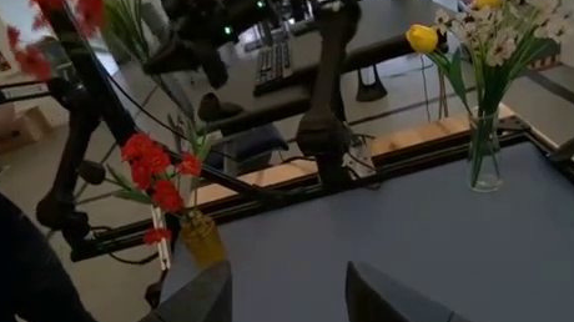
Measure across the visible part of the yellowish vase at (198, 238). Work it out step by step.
Physical size ≈ 6.5 cm
Edges: (186, 245), (217, 229)
Size in the image = √((217 − 186)² + (245 − 229)²) = 35 px
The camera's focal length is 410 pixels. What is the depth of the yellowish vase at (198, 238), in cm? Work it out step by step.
Distance from the camera = focal length × physical size / size in the image = 410 × 6.5 / 35 = 76.1 cm
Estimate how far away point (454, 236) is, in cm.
64.0
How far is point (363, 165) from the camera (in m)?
0.84
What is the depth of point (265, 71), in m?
1.34
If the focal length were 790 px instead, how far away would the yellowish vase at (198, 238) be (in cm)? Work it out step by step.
Distance from the camera = focal length × physical size / size in the image = 790 × 6.5 / 35 = 146.7 cm
